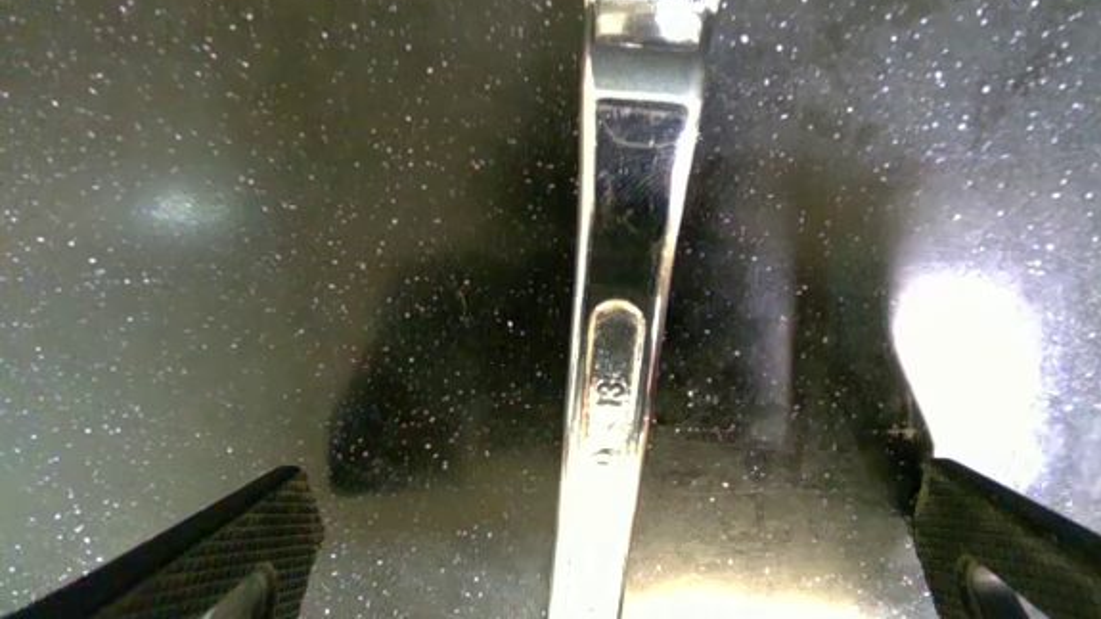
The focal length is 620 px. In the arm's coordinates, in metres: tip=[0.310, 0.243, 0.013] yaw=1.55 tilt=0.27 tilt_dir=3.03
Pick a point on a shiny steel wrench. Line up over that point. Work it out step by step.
Shiny steel wrench: at (623, 315)
Going straight down, the gripper lands at: (602, 487)
Offset right in the picture ≈ 0.002 m
Offset up in the picture ≈ 0.029 m
Picture right, in the arm's axes = (cos(yaw), sin(yaw)) = (cos(1.55), sin(1.55)) = (0.021, 1.000)
Picture up, in the arm's axes = (-sin(yaw), cos(yaw)) = (-1.000, 0.021)
Move = offset right × picture right + offset up × picture up = 0.002 × (0.021, 1.000) + 0.029 × (-1.000, 0.021) = (-0.029, 0.003) m
Goal = tip + move = (0.310, 0.243) + (-0.029, 0.003) = (0.281, 0.246) m
Length of the move = √((-0.029)² + 0.003²) = 0.029 m
Lined up before the move (within 0.02 m)? 0.029 ≥ 0.02, so no
